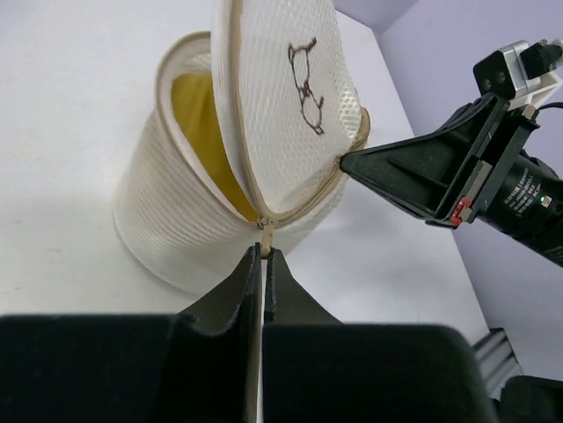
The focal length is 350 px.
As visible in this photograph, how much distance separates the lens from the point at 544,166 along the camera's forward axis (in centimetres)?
26.2

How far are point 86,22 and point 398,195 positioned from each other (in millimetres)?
348

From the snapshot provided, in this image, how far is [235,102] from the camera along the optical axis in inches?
5.75

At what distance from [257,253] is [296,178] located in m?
0.065

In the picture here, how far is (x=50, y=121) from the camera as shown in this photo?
290 mm

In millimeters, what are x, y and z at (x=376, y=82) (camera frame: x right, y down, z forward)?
(202, -274, 717)

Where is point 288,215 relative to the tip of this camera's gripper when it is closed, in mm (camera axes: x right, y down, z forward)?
(10, -17, 18)

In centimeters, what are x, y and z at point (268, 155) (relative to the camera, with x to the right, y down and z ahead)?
(-0.6, -2.8, 16.6)

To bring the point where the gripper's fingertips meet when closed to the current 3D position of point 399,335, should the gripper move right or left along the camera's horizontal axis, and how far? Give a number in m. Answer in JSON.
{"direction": "right", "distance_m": 0.017}

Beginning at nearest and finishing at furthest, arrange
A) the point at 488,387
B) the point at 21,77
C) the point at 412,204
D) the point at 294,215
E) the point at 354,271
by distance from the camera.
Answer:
the point at 294,215
the point at 412,204
the point at 21,77
the point at 354,271
the point at 488,387

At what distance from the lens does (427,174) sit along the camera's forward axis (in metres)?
0.258

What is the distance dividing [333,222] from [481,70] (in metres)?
0.247

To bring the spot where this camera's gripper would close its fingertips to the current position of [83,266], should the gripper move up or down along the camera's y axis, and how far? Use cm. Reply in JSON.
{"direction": "down", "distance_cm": 2.4}

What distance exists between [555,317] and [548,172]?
0.502 m

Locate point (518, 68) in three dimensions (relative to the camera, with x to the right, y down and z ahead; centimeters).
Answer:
(18.4, -11.2, 26.3)

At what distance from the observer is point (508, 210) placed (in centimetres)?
25.3

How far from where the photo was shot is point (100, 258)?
27.7 cm

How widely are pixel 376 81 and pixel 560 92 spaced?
316mm

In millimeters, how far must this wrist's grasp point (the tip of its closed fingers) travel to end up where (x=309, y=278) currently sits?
269

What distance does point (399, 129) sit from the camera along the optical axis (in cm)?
70.6

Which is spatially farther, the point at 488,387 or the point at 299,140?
the point at 488,387

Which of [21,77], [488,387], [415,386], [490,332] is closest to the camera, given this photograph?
[415,386]

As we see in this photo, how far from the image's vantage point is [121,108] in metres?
0.335

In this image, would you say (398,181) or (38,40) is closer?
(398,181)

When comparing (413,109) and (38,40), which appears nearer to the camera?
(38,40)

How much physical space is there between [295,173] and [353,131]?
92mm

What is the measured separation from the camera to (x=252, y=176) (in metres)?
0.154
